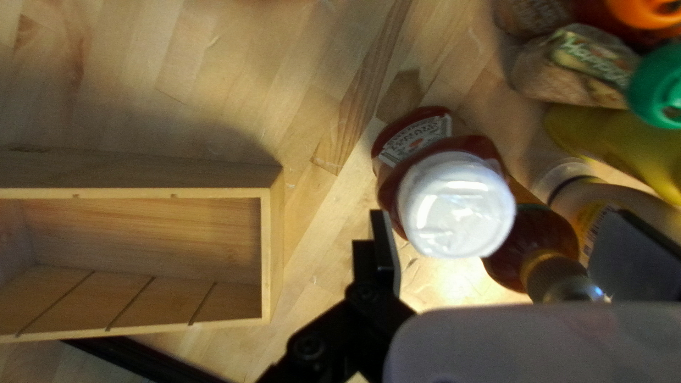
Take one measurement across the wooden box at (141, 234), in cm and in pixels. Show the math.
Physical size ≈ 14.7 cm
Opposite edges: (141, 155), (141, 333)
Apparent size = 333 − 155 = 178 px
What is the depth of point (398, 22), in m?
0.282
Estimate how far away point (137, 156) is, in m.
0.324
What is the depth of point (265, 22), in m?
0.287
